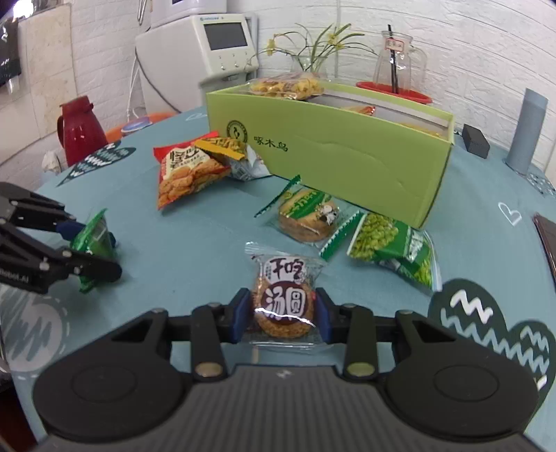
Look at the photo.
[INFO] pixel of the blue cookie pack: not in the image
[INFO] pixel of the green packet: (93, 236)
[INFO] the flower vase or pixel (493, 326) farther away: the flower vase
